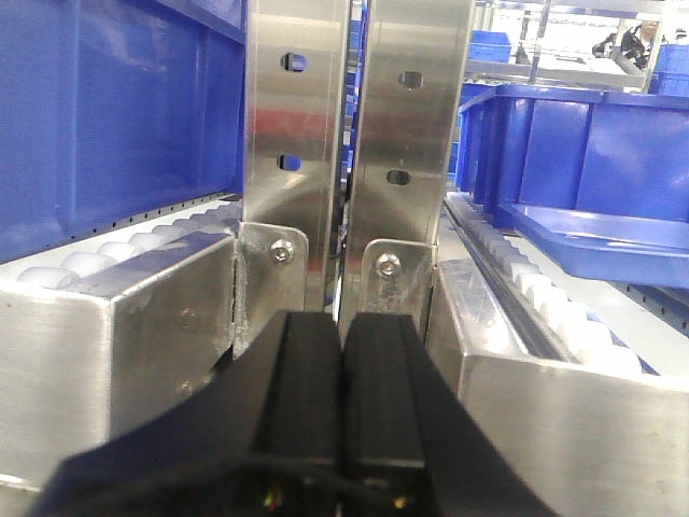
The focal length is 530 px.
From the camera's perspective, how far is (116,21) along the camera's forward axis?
1.064 ft

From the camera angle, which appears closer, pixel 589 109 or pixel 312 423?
pixel 312 423

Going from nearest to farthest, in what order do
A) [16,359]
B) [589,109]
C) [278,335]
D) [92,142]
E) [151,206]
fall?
[278,335] → [16,359] → [92,142] → [151,206] → [589,109]

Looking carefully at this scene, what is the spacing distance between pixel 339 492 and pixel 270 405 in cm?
1.7

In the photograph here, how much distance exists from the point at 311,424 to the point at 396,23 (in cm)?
20.9

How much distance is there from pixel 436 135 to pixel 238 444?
214 millimetres

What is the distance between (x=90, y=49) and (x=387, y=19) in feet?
0.532

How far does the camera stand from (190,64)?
1.546ft

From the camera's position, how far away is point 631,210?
58.8 centimetres

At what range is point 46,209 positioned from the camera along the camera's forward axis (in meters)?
0.299

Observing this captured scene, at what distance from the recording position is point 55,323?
15.3 cm

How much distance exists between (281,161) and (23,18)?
148 millimetres

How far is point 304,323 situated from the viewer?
105 millimetres

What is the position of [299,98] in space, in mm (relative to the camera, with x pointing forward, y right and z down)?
(253, -15, -65)

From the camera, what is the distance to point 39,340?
0.511 feet

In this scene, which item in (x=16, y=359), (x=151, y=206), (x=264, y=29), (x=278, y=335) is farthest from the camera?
(x=151, y=206)

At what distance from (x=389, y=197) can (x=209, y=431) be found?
210 mm

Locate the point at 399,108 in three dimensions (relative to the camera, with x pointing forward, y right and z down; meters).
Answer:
(0.252, 0.032, -0.060)

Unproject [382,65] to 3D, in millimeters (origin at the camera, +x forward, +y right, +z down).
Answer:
(246, 23, -78)

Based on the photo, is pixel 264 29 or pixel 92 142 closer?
pixel 264 29

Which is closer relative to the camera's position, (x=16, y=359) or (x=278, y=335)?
(x=278, y=335)

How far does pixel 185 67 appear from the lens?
1.522 ft

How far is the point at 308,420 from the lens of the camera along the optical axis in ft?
0.242
